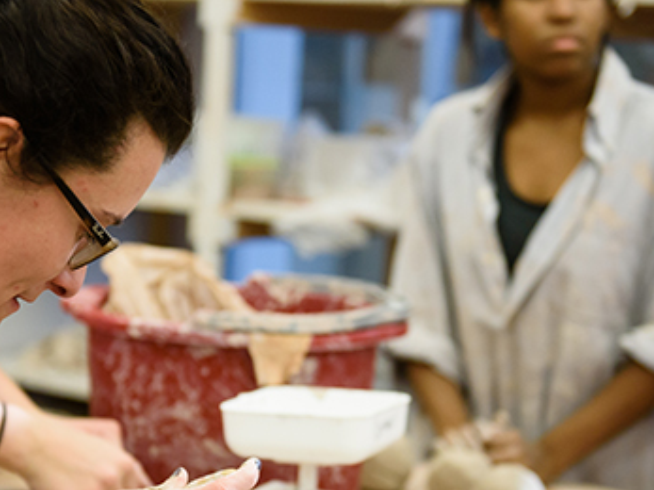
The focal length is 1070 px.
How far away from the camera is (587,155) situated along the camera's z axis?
6.73ft

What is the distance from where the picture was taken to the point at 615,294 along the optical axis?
2005 millimetres

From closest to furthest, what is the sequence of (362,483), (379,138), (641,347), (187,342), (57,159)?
(57,159) → (187,342) → (362,483) → (641,347) → (379,138)

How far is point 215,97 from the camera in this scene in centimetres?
290

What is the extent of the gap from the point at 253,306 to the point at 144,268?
173 mm

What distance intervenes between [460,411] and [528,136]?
57 cm

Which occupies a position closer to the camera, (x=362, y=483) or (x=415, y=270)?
(x=362, y=483)

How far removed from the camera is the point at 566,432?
74.2 inches

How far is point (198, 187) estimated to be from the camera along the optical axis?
2.92 meters

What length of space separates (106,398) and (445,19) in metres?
2.19

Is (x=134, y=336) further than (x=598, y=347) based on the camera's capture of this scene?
No

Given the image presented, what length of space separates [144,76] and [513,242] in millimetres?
1424

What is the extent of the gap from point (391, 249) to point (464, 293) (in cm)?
97

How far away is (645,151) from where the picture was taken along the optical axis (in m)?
2.01

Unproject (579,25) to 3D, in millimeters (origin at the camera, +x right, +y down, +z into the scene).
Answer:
(467, -405, 2015)

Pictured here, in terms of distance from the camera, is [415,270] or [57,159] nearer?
[57,159]

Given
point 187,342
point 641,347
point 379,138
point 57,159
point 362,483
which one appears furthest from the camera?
point 379,138

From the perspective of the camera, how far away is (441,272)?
215cm

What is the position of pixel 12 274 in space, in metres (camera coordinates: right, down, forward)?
(-0.23, 0.02, 0.76)

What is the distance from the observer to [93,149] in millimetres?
739

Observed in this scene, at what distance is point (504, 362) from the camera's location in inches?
82.3

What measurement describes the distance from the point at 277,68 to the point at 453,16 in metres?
0.62

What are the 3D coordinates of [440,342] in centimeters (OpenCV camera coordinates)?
(22, 19, 205)
